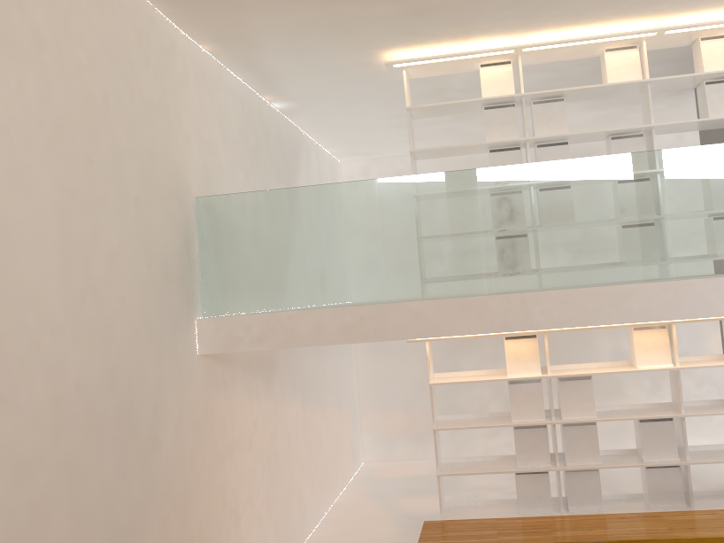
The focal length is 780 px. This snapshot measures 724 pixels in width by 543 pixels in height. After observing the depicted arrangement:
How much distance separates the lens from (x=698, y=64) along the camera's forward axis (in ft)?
18.8

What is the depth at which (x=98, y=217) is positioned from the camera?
376 centimetres

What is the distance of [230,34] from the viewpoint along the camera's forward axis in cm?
513

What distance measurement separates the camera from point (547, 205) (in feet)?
15.2

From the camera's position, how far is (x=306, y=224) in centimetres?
488

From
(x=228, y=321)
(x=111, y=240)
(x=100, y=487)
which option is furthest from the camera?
(x=228, y=321)

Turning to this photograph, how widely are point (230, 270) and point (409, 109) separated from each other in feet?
6.32

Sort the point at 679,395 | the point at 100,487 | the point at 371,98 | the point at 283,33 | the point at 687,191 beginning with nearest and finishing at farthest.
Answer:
the point at 100,487, the point at 687,191, the point at 283,33, the point at 679,395, the point at 371,98

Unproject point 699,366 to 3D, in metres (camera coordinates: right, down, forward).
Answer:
(2.36, 0.66, 5.46)

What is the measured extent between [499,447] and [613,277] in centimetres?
566

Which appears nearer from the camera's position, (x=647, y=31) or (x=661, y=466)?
(x=647, y=31)

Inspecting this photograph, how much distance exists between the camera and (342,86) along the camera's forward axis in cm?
660

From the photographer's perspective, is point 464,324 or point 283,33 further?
point 283,33

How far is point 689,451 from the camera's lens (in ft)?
19.0

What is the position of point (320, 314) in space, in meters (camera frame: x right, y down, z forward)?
(-0.25, 0.25, 4.74)

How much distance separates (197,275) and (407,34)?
219cm

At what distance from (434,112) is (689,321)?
241cm

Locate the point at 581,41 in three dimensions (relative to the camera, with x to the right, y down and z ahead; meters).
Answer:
(1.58, -1.66, 5.58)

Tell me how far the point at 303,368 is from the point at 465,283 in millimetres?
3069

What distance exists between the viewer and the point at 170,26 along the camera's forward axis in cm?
483

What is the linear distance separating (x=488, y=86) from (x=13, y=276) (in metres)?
3.89

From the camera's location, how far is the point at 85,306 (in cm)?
358

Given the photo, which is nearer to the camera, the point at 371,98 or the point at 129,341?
the point at 129,341
